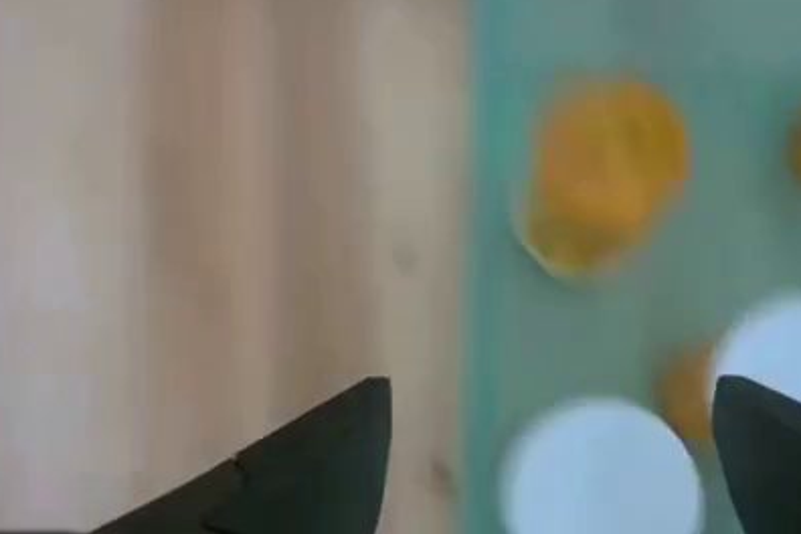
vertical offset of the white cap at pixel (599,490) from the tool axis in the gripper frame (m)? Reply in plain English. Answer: On the wrist cam picture, the white cap at pixel (599,490) is away from where the fingers aim, vertically, by 0.040m down.
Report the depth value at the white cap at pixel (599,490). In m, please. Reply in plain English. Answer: The white cap at pixel (599,490) lies at roughly 0.150m from the camera.
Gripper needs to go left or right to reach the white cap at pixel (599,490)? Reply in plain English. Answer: To bring the tool in line with the white cap at pixel (599,490), nudge it right.
